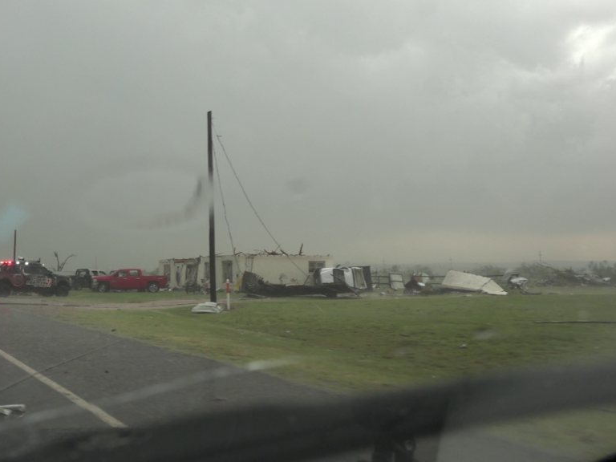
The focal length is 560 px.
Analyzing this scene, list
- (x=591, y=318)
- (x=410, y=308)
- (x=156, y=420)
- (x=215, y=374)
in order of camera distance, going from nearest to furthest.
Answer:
(x=156, y=420), (x=215, y=374), (x=591, y=318), (x=410, y=308)

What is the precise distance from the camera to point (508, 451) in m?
4.78

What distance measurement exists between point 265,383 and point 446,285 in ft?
90.9

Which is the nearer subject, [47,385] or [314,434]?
[314,434]

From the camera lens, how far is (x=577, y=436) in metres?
5.35

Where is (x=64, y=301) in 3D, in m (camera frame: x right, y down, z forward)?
(-13.49, 3.90, 30.51)

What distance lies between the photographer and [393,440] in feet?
14.3

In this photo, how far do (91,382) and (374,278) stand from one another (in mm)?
36467

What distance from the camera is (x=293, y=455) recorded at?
4.28 m

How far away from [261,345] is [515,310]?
9277 mm

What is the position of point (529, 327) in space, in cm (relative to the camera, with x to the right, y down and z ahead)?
(513, 225, 1335)

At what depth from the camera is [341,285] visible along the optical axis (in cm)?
3085

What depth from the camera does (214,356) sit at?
10086 millimetres

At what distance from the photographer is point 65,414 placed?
5855 mm

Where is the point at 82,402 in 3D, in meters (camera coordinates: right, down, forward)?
(-2.62, 1.99, 6.40)

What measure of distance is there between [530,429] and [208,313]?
622 inches

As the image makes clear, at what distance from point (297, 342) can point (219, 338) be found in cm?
188

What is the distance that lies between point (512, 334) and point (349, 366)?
15.1 ft

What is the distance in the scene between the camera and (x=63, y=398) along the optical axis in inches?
261

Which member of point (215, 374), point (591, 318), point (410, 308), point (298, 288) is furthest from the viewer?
point (298, 288)

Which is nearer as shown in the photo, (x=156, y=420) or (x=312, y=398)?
(x=156, y=420)

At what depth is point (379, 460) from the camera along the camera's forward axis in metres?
4.03

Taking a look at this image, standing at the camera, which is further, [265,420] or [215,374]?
[215,374]
